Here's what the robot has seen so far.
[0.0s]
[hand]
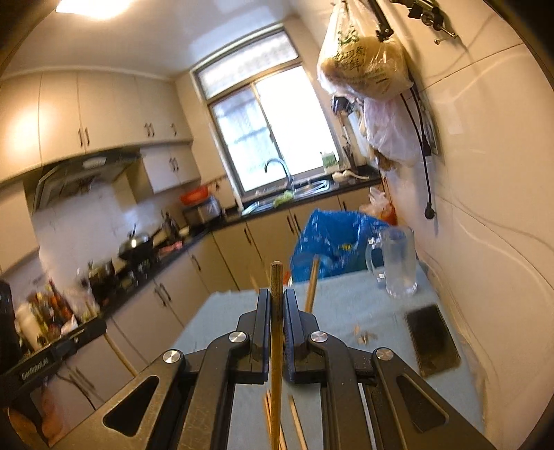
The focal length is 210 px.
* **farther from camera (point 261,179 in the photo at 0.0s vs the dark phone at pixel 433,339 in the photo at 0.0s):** Point 261,179 in the photo at 0.0s
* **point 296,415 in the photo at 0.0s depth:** 258 mm
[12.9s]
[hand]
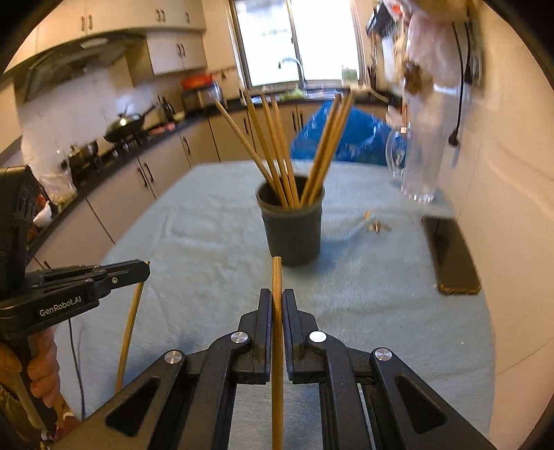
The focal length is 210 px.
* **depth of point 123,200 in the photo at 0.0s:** 1522 mm
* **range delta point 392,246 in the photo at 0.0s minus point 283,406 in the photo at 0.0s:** 107 mm
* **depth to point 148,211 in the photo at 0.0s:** 1798 mm
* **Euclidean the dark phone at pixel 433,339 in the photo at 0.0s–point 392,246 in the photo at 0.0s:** 211 mm
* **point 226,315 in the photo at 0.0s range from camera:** 606 mm
